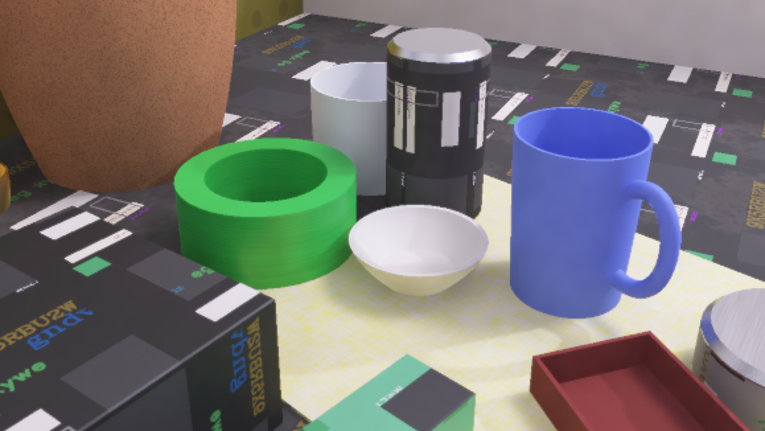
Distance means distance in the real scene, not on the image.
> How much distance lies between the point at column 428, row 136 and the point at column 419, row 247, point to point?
2.7 inches.
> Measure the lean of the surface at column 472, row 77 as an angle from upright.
0°.
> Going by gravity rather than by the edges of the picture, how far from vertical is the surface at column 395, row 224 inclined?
34°.
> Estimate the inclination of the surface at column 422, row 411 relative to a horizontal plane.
0°.
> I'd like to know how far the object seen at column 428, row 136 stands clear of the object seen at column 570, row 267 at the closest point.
1.9 inches.
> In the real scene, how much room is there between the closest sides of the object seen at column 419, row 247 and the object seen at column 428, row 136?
0.3 inches.
